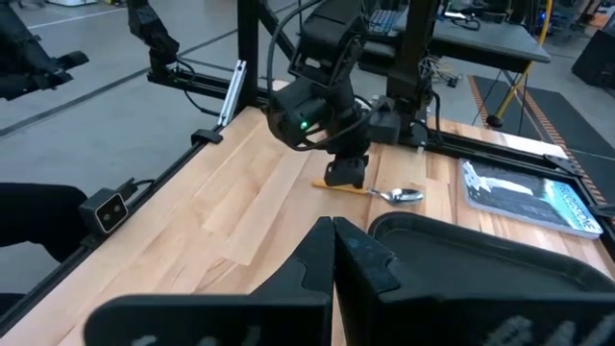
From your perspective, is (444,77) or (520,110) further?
(444,77)

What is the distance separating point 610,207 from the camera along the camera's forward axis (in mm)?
565

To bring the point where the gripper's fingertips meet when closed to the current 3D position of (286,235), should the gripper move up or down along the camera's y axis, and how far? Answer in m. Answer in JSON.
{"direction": "down", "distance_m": 0.074}

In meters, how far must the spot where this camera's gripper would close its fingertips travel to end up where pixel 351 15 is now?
0.337

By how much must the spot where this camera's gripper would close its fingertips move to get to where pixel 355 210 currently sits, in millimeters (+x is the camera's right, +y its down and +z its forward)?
(75, 43, 425)

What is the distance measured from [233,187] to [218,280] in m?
0.185

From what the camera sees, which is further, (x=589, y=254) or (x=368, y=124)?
(x=589, y=254)

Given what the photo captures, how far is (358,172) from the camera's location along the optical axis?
440mm

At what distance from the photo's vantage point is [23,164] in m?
1.902

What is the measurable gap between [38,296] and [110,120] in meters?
2.437

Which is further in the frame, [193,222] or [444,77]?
[444,77]

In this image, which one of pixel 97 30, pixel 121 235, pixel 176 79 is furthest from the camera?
pixel 97 30

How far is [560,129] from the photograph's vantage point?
3.068 metres

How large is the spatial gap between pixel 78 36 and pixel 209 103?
4.268 m

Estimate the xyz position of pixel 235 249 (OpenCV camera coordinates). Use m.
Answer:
(-0.100, 0.107, 0.444)

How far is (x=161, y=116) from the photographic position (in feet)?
8.253

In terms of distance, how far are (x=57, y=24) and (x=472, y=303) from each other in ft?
18.310

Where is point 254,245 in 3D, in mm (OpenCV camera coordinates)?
(-75, 103, 454)

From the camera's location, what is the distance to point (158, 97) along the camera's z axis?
277.9 centimetres

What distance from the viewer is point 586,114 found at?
346.0cm

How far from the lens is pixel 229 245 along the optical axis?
1.473ft

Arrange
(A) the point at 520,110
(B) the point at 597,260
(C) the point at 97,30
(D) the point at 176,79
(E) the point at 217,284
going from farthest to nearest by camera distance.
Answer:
1. (C) the point at 97,30
2. (A) the point at 520,110
3. (D) the point at 176,79
4. (B) the point at 597,260
5. (E) the point at 217,284

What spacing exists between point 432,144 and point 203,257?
54.7 centimetres

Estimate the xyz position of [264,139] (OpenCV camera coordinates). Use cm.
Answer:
(-8.9, -7.7, 67.9)

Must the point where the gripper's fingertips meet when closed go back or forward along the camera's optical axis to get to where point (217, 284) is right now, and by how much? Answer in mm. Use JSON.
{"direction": "forward", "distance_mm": 290}

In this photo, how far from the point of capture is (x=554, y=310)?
3.5cm

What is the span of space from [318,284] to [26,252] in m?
1.868
